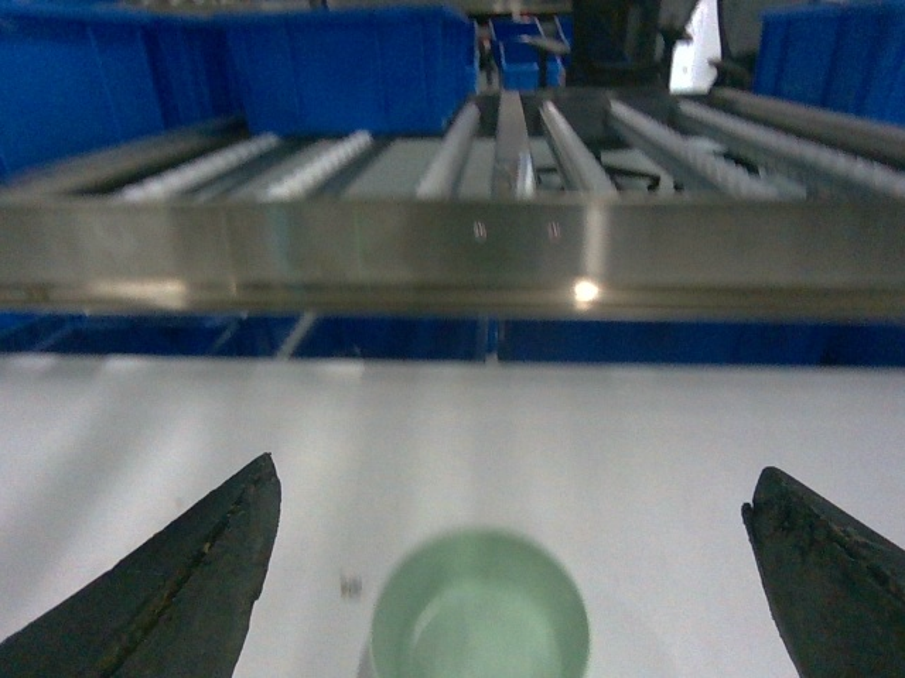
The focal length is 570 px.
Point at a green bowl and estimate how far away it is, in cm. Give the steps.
Pixel: (480, 609)
Edge pixels: (376, 603), (583, 603)
Size in pixels = 583 − 376 = 207 px
Real size ≈ 11.6 cm
Distance = focal length × real size / size in pixels = 570 × 11.6 / 207 = 31.9 cm
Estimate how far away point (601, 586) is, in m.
0.365
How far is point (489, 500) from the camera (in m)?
0.426
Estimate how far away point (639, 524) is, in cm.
40.5
